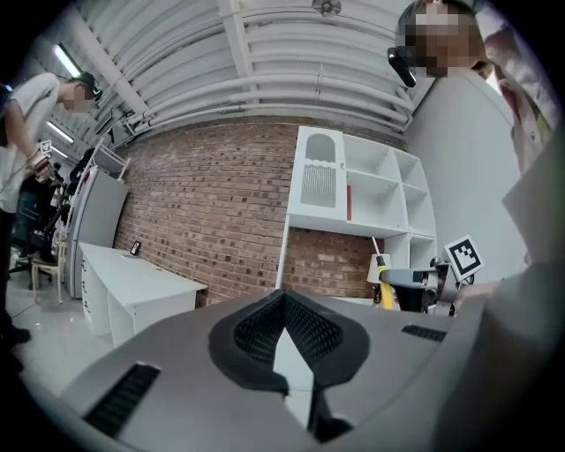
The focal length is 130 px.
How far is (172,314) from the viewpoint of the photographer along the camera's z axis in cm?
53.7

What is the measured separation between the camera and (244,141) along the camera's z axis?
1180mm

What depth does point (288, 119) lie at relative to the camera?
4.082 feet

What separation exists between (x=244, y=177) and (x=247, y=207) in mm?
291

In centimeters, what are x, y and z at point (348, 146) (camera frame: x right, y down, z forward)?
(49.0, -58.9, 85.6)

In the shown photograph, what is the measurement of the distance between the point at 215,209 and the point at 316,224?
794 millimetres

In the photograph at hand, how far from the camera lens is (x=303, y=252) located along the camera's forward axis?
91.0 cm

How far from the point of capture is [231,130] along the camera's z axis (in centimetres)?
124.4

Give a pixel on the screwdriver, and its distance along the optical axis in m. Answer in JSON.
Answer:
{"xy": [384, 288], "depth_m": 0.208}

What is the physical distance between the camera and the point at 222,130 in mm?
1258

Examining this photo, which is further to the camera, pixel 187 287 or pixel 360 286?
pixel 360 286

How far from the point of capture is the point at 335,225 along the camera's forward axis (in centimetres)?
71.9

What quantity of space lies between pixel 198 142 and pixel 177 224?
97.6 centimetres

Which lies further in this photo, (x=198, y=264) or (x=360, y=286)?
(x=198, y=264)

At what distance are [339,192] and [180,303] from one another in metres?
1.103

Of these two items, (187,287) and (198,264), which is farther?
(198,264)

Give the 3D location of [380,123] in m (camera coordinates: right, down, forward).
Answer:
(1.067, -1.115, 1.039)

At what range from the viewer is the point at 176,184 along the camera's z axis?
111.3 centimetres
